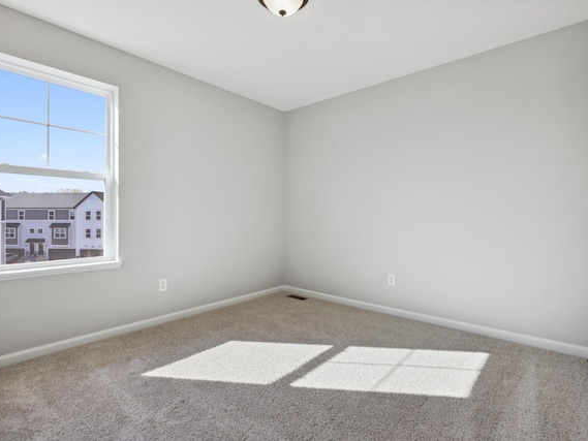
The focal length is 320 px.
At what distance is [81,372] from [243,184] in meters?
2.44

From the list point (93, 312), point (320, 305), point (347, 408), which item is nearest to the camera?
point (347, 408)

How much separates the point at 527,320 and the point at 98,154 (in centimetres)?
392

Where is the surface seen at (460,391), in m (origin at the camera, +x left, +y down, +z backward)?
(-1.02, 1.05, -1.96)

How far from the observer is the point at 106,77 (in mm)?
2823

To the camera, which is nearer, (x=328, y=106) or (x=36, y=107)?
(x=36, y=107)

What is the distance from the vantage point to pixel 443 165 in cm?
311

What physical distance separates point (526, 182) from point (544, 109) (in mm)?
581

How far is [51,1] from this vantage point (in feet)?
7.37

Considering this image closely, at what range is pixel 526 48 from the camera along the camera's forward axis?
104 inches

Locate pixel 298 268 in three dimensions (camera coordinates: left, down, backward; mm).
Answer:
(-58, 646, -4406)

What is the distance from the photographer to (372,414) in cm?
176

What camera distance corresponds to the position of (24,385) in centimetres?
207

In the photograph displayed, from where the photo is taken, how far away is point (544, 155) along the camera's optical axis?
256 centimetres

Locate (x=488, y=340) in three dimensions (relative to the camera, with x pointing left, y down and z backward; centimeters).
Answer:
(-167, 103, -275)

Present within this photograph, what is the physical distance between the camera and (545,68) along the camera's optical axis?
2558mm

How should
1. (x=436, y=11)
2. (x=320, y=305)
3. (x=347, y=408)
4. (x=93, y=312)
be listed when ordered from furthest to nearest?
(x=320, y=305)
(x=93, y=312)
(x=436, y=11)
(x=347, y=408)

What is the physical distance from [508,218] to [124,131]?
344 cm

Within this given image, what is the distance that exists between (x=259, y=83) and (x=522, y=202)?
280 cm

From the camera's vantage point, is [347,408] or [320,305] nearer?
[347,408]

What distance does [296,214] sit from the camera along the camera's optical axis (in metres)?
4.41

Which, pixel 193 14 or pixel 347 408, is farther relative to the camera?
pixel 193 14

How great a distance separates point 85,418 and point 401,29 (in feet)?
10.8
